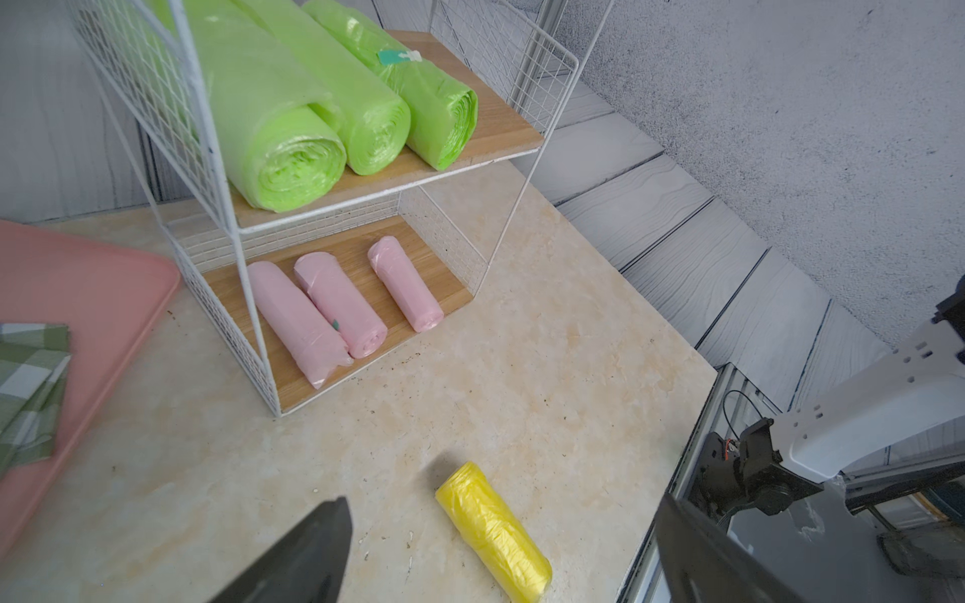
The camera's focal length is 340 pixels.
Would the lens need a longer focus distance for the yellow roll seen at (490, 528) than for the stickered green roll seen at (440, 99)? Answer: Yes.
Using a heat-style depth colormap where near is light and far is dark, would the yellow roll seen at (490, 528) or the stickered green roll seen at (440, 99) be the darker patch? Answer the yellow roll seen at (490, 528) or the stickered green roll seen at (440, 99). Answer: The yellow roll.
